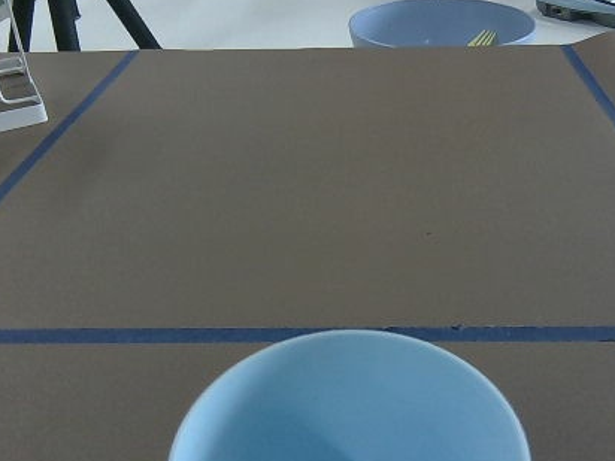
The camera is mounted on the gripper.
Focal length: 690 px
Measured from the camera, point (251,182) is 43 cm away.
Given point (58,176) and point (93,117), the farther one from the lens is point (93,117).
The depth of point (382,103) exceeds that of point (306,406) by 33 cm.
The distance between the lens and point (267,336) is 31 cm.
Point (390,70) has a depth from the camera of 58 cm.
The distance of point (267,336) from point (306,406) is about 11 cm.
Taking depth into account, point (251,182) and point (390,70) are 21 cm apart.
